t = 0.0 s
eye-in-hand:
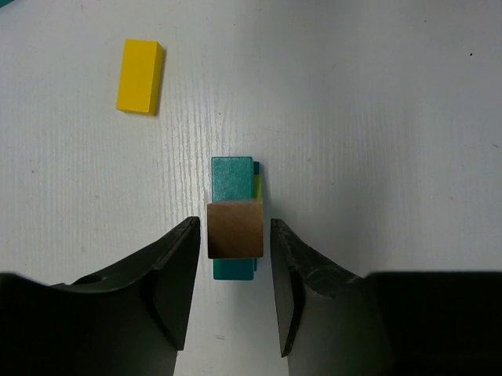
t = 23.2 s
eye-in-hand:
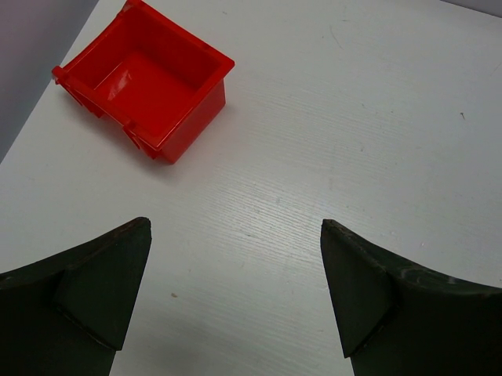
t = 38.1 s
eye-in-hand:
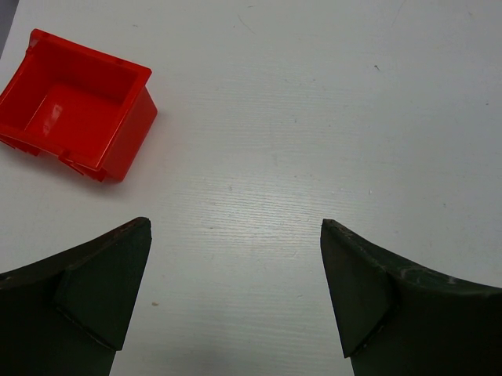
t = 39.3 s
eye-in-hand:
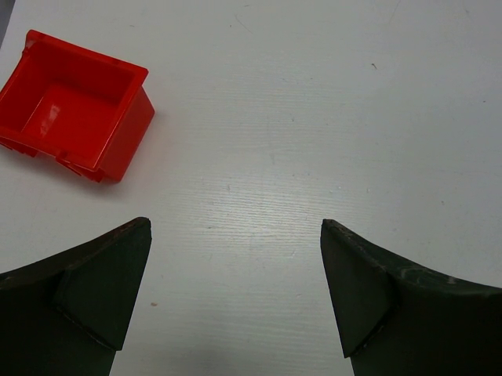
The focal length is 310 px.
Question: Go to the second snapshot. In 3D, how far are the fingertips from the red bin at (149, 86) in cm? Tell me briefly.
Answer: roughly 30 cm

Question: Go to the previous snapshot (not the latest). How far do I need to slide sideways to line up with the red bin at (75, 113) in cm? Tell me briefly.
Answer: 21 cm to the left.

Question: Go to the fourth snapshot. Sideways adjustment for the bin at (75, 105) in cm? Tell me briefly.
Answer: Should be 21 cm to the left.

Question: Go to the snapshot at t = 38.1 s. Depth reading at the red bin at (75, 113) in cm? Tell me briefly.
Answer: Somewhere near 39 cm.

